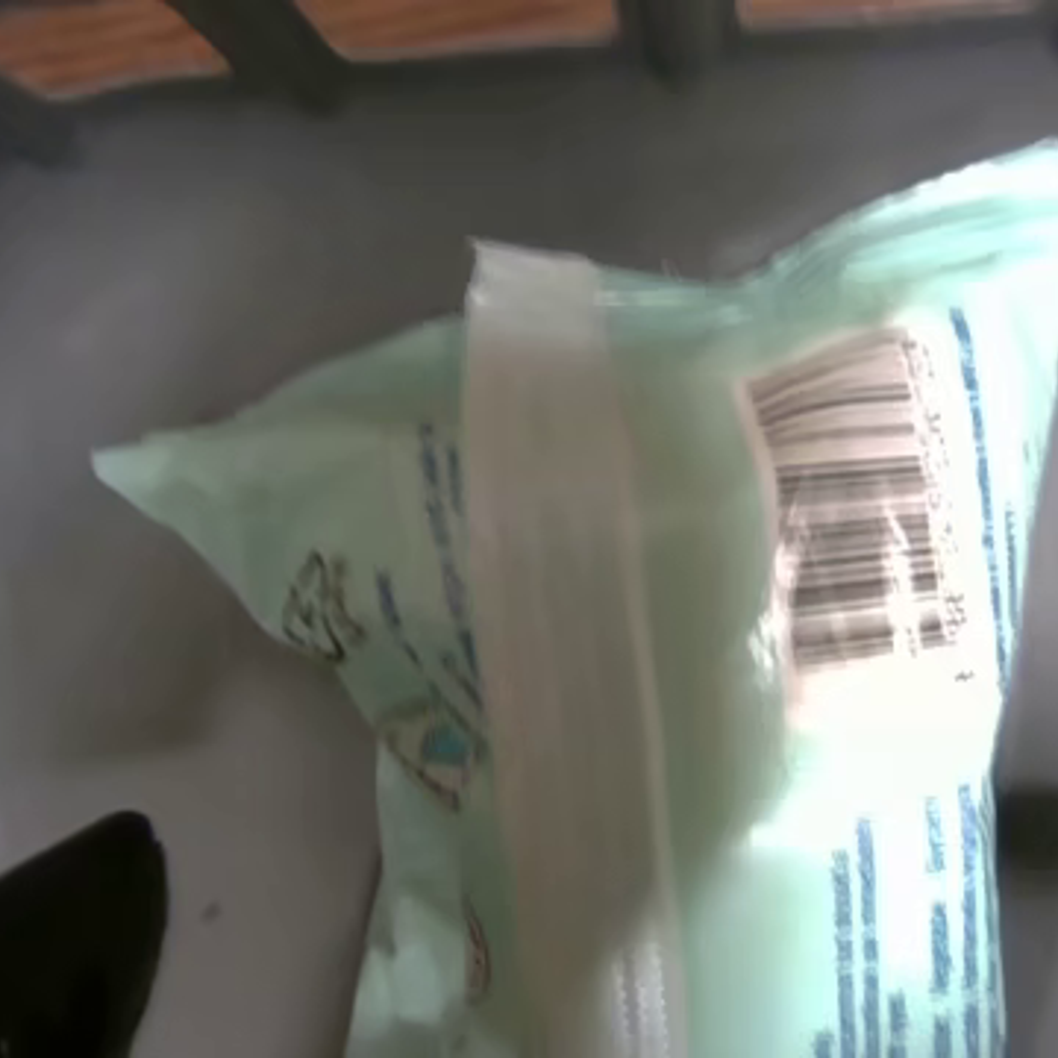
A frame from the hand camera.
Q1. If the barcode and the teal packet @ (627, 515) were both pushed rightward across the camera's view, which of the barcode or the teal packet @ (627, 515) would be in the lead?
A) the teal packet
B) the barcode
A1. B

Q2. Suppose a coordinate system puts the teal packet @ (627, 515) at a lower x than the barcode. Toward which image side, left or right, does x increase?
A) left
B) right
A2. B

